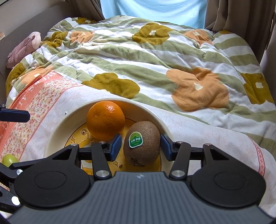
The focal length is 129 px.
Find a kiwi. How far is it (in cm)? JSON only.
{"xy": [142, 143], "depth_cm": 12.6}
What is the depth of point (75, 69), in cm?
67.3
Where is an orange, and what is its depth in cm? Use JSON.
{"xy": [105, 120], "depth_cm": 16.7}
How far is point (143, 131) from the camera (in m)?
0.132
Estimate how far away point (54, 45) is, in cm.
79.2
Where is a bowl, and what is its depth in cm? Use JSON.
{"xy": [56, 138], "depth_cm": 17.9}
